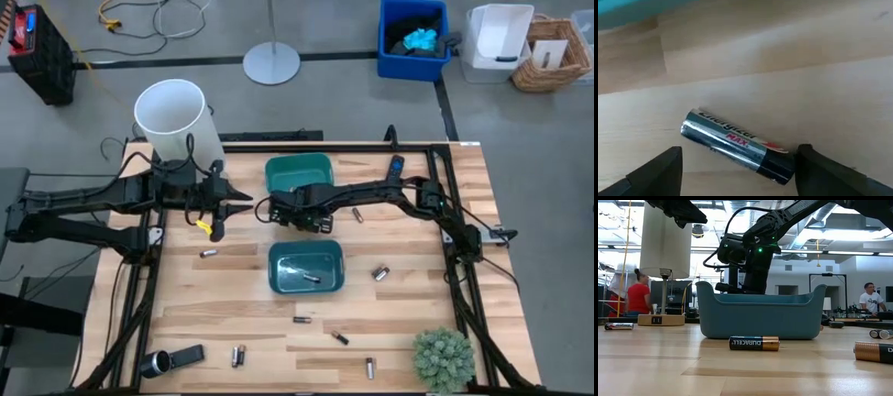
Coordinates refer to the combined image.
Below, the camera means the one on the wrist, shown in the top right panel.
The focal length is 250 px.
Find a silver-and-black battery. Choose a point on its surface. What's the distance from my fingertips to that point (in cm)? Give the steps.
Where the fingertips would meet: pixel (737, 157), depth ≈ 10.9 cm
Silver-and-black battery: pixel (736, 146), depth ≈ 9.5 cm
Ahead = object depth - fingertip depth = 9.5 - 10.9 = -1.4 cm
Right of the fingertips ≈ -0.2 cm
Down from the fingertips ≈ -0.7 cm
Total distance = √(ahead² + right² + down²) = √((-1.4)² + (-0.2)² + (-0.7)²) = 1.6 cm
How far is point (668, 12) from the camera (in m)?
0.10
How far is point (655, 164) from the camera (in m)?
0.09
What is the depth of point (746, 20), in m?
0.09
